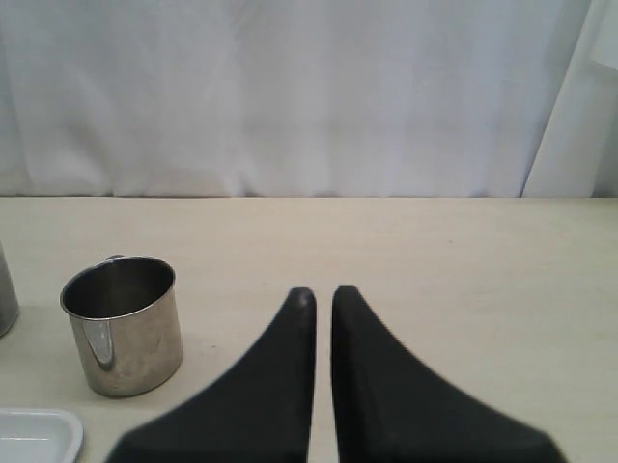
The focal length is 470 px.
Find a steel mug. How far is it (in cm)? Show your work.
Location: (119, 303)
Endpoints: (108, 260), (151, 388)
Apparent span = sqrt((151 - 108)**2 + (388 - 260)**2) = 135 px
Physical span ~ 11.1 cm
Distance from the camera = focal length * physical span / apparent span = 470 * 11.1 / 135 = 38.6 cm
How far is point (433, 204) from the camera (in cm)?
71.1
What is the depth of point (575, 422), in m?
0.364
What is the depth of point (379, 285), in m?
0.521
